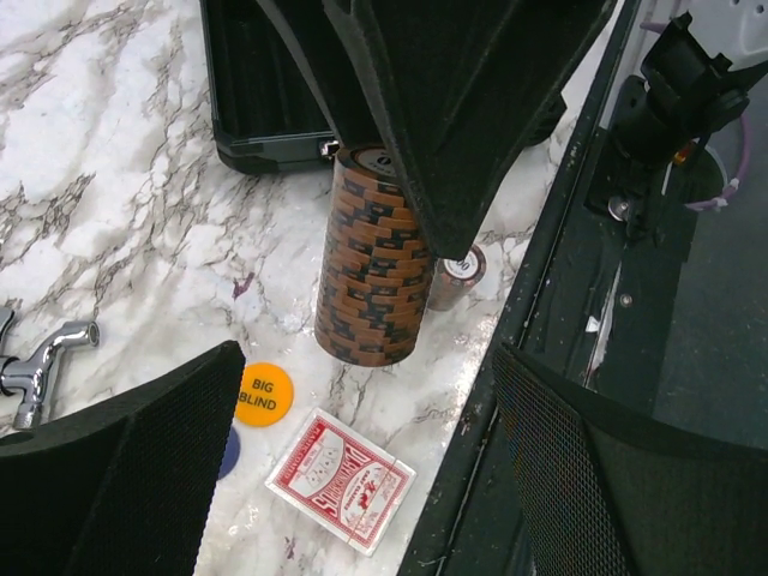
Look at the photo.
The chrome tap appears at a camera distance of thirty-two centimetres.
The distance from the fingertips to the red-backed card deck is twenty-two centimetres.
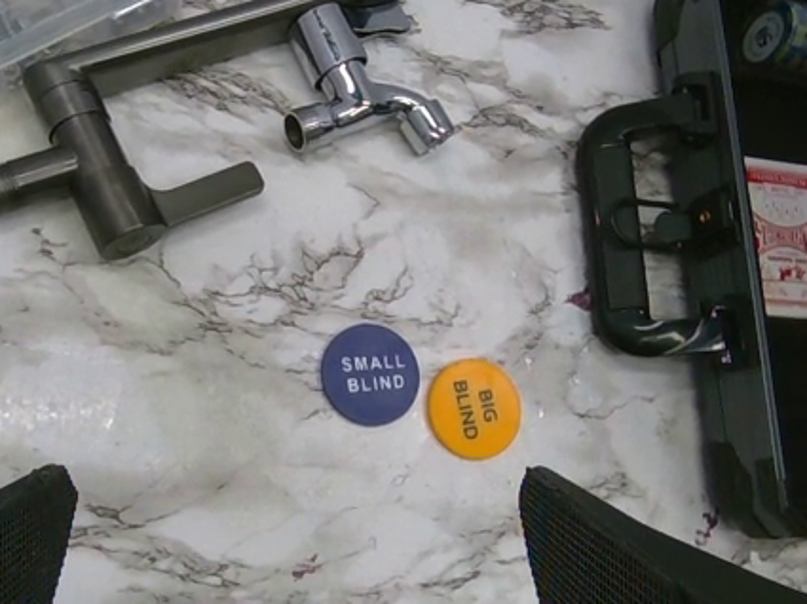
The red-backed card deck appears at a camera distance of forty-one centimetres.
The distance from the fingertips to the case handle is twenty-nine centimetres.
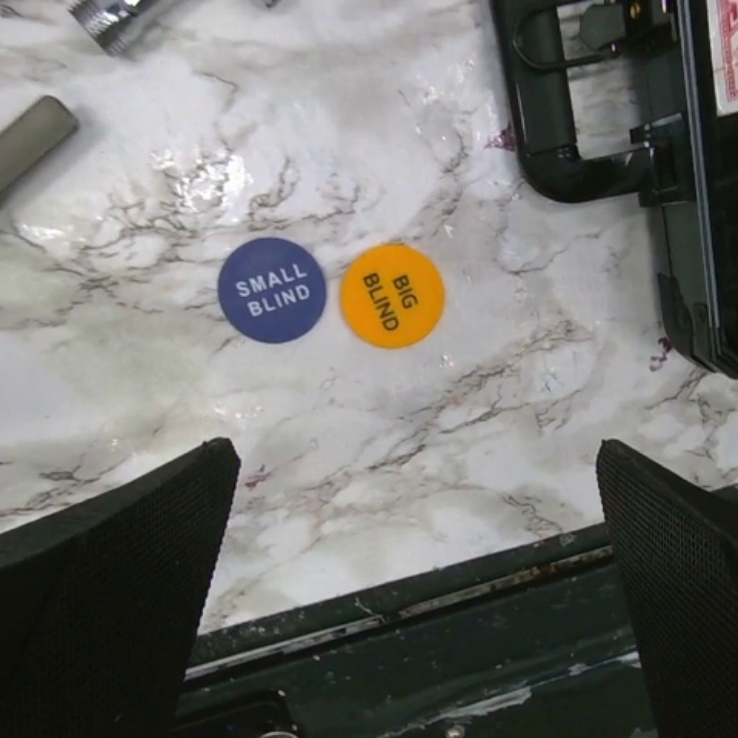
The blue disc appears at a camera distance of twenty-seven centimetres.
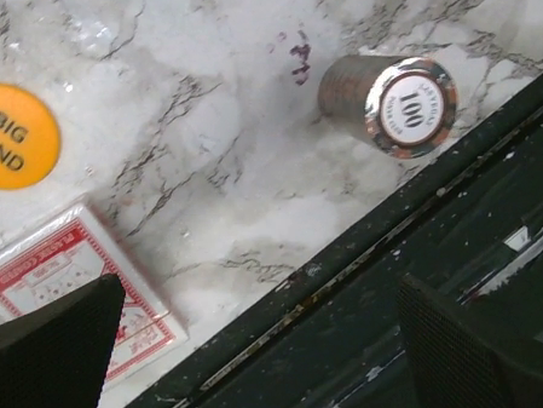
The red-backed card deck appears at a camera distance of twenty-two centimetres.
